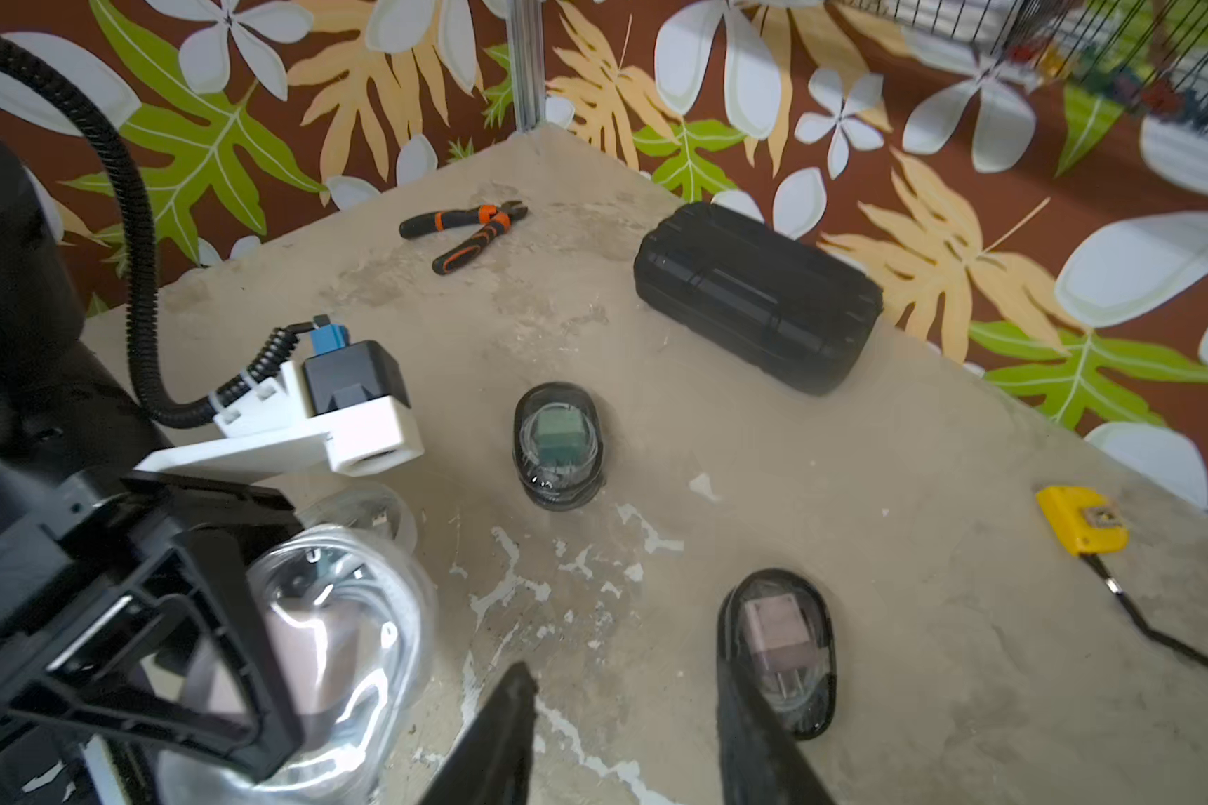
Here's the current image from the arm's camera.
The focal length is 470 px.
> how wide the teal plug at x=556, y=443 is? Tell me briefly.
Width-wise, the teal plug at x=556, y=443 comes in at 4.7 cm.
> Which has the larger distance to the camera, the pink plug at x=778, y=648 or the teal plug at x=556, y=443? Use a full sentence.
Between the pink plug at x=778, y=648 and the teal plug at x=556, y=443, the one lying at greater depth is the teal plug.
